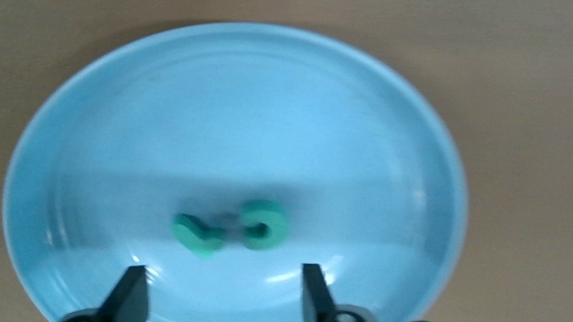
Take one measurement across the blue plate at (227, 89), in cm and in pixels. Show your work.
Physical size ≈ 19.7 cm
Edges: (3, 198), (466, 198)
Apparent size = 466 - 3 = 463 px
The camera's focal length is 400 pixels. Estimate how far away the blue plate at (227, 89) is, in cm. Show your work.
Distance = focal length × physical size / apparent size = 400 × 19.7 / 463 = 17.0 cm
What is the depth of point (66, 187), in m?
0.176
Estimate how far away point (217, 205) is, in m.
0.190
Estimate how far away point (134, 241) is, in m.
0.196
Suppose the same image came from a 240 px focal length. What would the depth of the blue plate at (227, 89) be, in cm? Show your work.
Distance = focal length × physical size / apparent size = 240 × 19.7 / 463 = 10.2 cm
